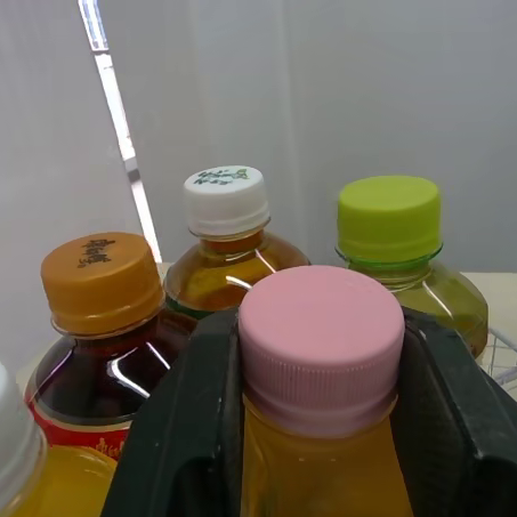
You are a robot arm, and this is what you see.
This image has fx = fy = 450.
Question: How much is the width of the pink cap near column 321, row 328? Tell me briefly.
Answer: 2.7 cm, roughly.

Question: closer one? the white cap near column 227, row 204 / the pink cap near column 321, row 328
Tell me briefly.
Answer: The pink cap is nearer.

